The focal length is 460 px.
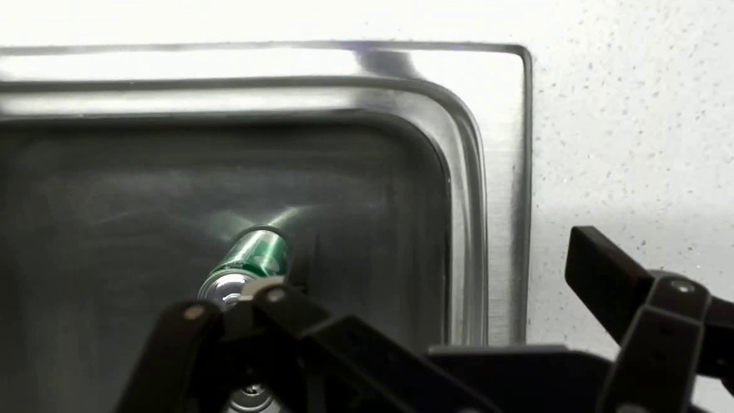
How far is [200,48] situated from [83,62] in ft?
0.218

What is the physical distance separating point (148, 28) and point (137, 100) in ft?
0.140

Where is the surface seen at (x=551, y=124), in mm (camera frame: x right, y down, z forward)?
(116, -52, 295)

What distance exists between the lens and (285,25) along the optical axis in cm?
27.6

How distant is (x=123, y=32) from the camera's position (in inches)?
10.53

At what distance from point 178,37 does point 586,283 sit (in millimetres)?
252

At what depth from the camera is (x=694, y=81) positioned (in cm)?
29.5

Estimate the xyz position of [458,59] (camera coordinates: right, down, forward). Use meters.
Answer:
(0.055, -0.089, 0.283)

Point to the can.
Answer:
[257, 250]

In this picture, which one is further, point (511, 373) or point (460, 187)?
point (460, 187)

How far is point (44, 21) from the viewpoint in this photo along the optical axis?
10.35 inches

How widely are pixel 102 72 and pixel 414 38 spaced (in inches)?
7.27

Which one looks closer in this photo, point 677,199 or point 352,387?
point 352,387

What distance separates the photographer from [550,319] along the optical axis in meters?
0.312

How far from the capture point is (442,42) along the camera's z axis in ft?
0.931

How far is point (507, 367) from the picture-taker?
3.71 inches

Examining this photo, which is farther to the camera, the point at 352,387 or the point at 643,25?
the point at 643,25

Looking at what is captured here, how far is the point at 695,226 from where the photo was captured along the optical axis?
309mm
